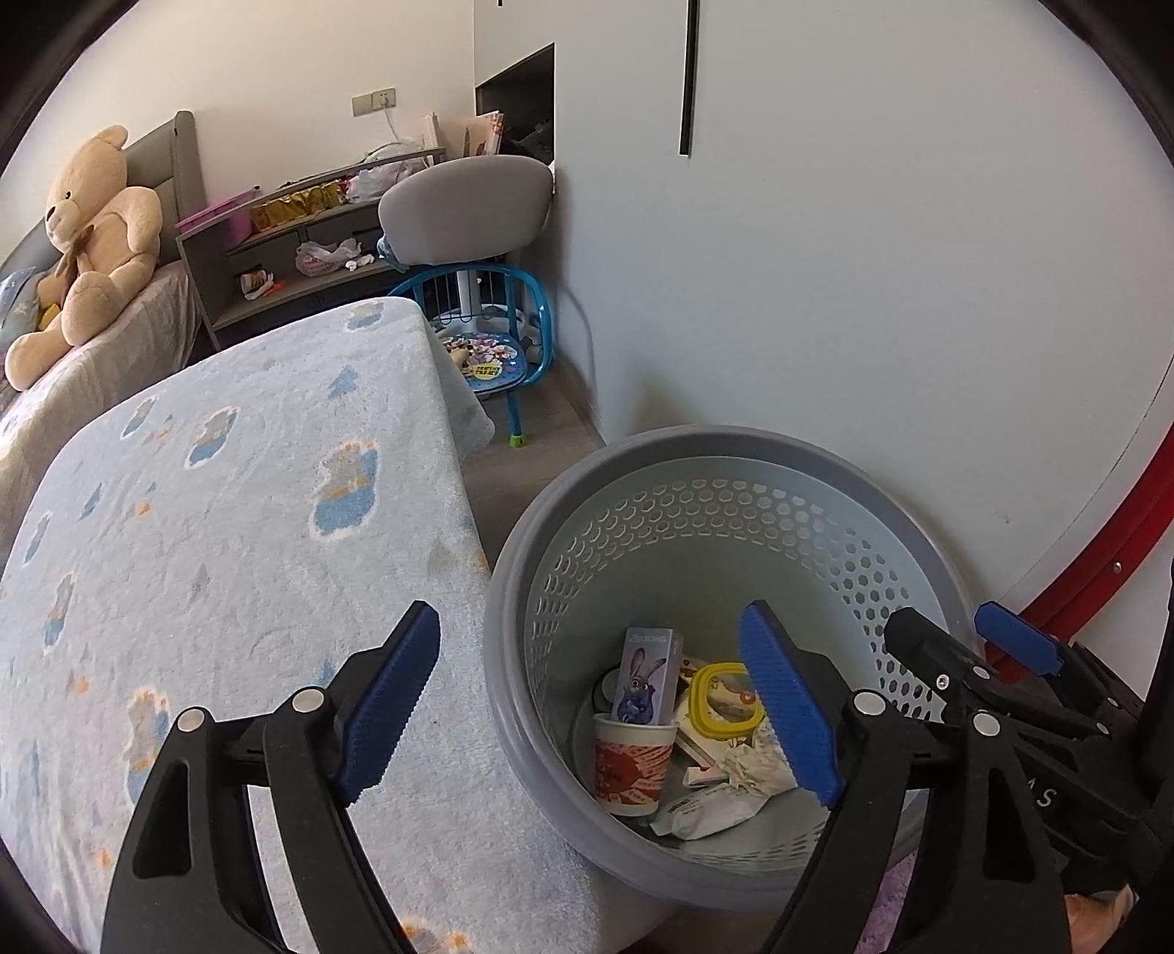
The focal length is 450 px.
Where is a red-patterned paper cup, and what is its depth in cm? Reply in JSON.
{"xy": [633, 756], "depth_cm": 30.1}
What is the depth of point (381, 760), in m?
0.069
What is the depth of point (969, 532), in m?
0.242
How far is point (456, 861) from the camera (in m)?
0.132
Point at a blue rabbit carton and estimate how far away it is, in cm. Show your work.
Position in the image: (650, 664)
Edge pixels: (619, 671), (677, 681)
Size in pixels = √((677 − 619)² + (681 − 671)²) = 59 px
Real size ≈ 4.8 cm
Depth = focal length × real size / size in pixels = 450 × 4.8 / 59 = 36.6 cm
